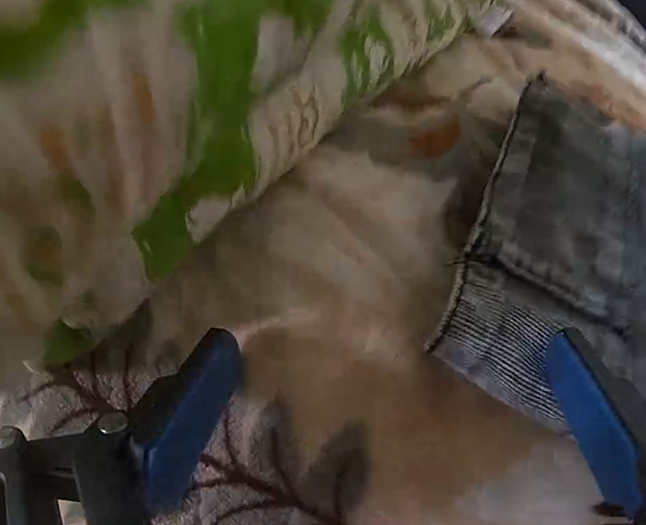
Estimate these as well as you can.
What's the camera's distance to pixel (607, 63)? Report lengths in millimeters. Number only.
302
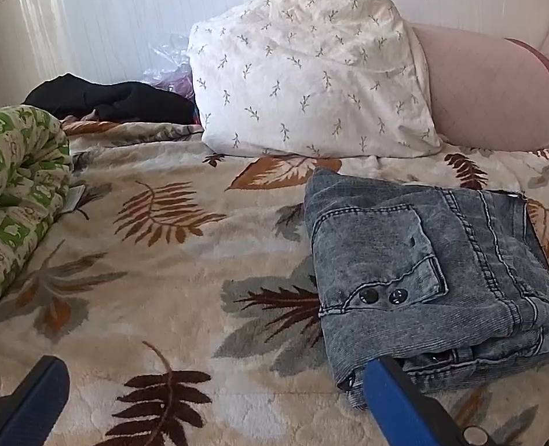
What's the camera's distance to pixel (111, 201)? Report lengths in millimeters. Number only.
447
